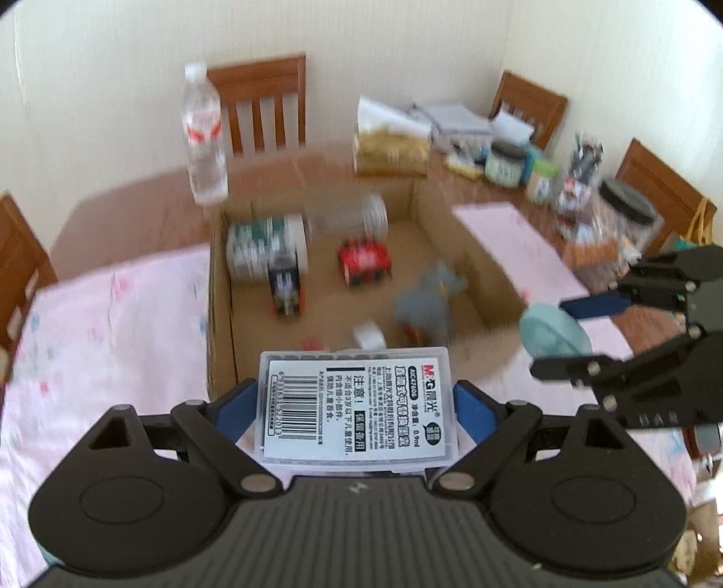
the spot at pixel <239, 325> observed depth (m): 0.30
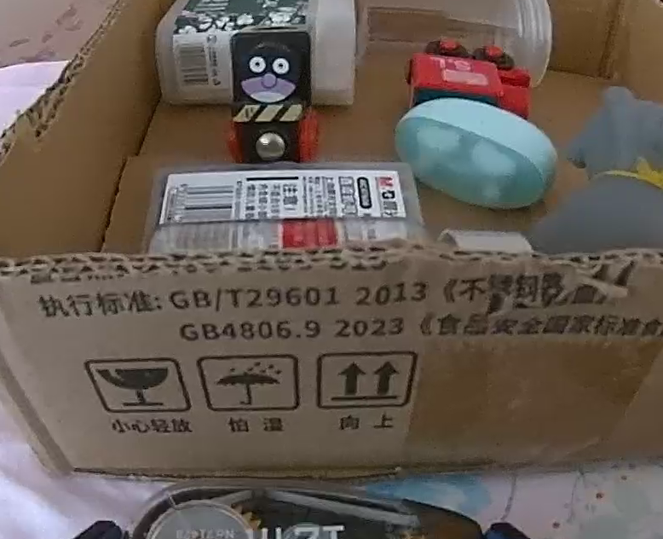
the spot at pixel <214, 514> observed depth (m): 0.13
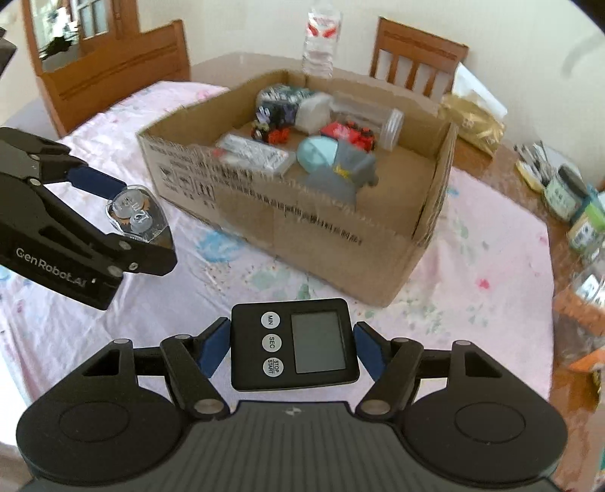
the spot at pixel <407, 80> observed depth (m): 0.94
